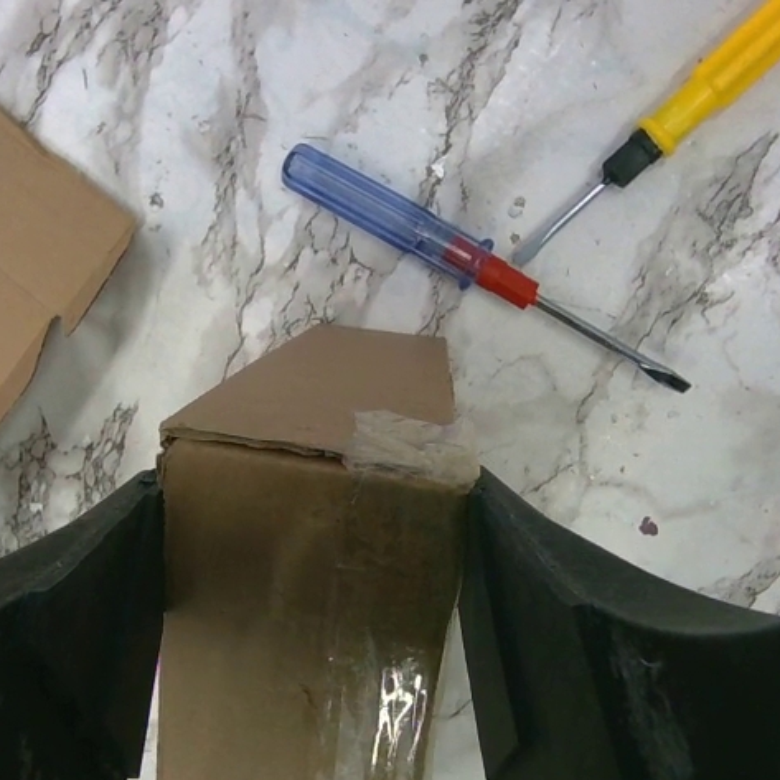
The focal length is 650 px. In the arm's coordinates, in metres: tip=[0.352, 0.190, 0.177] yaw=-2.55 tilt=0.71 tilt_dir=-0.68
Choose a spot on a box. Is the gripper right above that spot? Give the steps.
Box: pixel (319, 474)
Spot straight below the gripper: (319, 485)
Offset right in the picture ≈ 0.007 m
Offset up in the picture ≈ 0.011 m
Picture right, in the arm's axes = (cos(yaw), sin(yaw)) = (cos(-2.55), sin(-2.55)) = (-0.830, -0.558)
Picture up, in the arm's axes = (-sin(yaw), cos(yaw)) = (0.558, -0.830)
Move = offset right × picture right + offset up × picture up = 0.007 × (-0.830, -0.558) + 0.011 × (0.558, -0.830) = (0.000, -0.013) m
Target = tip + move = (0.352, 0.190) + (0.000, -0.013) = (0.352, 0.177) m
Length of the move = √(0.000² + (-0.013)²) = 0.013 m
Lined up (within 0.02 m)? 0.013 < 0.02, so yes
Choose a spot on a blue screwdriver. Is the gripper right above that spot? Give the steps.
Blue screwdriver: pixel (319, 177)
Spot straight below the gripper: (319, 485)
Offset right in the picture ≈ -0.040 m
Offset up in the picture ≈ 0.089 m
Picture right, in the arm's axes = (cos(yaw), sin(yaw)) = (cos(-2.55), sin(-2.55)) = (-0.830, -0.558)
Picture up, in the arm's axes = (-sin(yaw), cos(yaw)) = (0.558, -0.830)
Move = offset right × picture right + offset up × picture up = -0.040 × (-0.830, -0.558) + 0.089 × (0.558, -0.830) = (0.083, -0.052) m
Target = tip + move = (0.352, 0.190) + (0.083, -0.052) = (0.435, 0.138) m
Length of the move = √(0.083² + (-0.052)²) = 0.098 m
Lined up (within 0.02 m)? 0.098 ≥ 0.02, so no
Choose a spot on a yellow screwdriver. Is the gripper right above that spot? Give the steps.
Yellow screwdriver: pixel (756, 50)
Spot straight below the gripper: (319, 485)
Offset right in the picture ≈ 0.124 m
Offset up in the picture ≈ 0.126 m
Picture right, in the arm's axes = (cos(yaw), sin(yaw)) = (cos(-2.55), sin(-2.55)) = (-0.830, -0.558)
Picture up, in the arm's axes = (-sin(yaw), cos(yaw)) = (0.558, -0.830)
Move = offset right × picture right + offset up × picture up = 0.124 × (-0.830, -0.558) + 0.126 × (0.558, -0.830) = (-0.033, -0.174) m
Target = tip + move = (0.352, 0.190) + (-0.033, -0.174) = (0.319, 0.016) m
Length of the move = √((-0.033)² + (-0.174)²) = 0.177 m
Lined up (within 0.02 m)? 0.177 ≥ 0.02, so no
